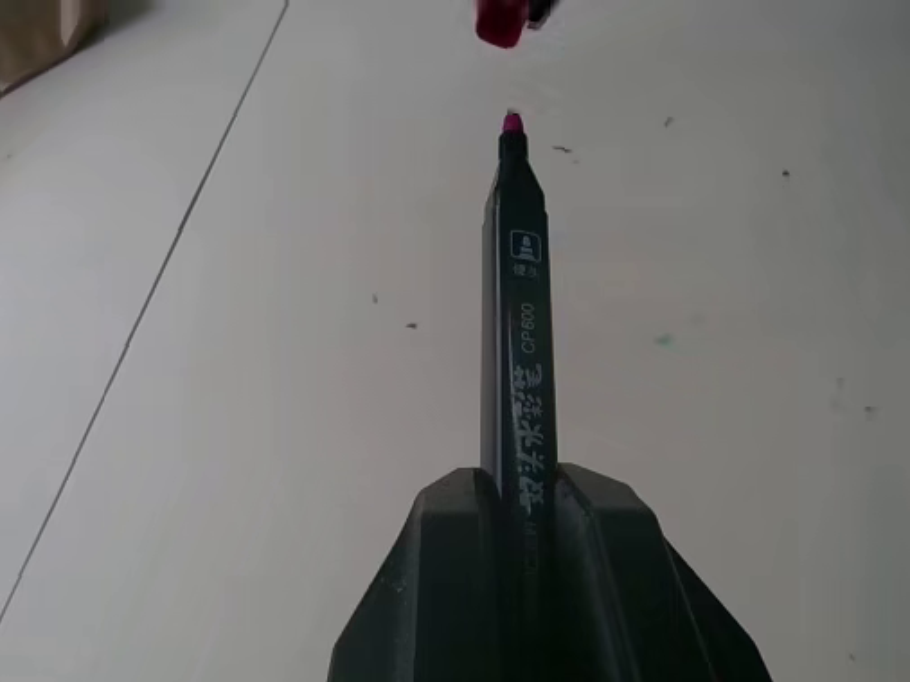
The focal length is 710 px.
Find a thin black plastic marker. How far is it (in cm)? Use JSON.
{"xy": [518, 427], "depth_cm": 9.6}
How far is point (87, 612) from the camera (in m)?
0.212
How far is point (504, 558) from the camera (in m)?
0.084
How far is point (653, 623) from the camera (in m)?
0.065
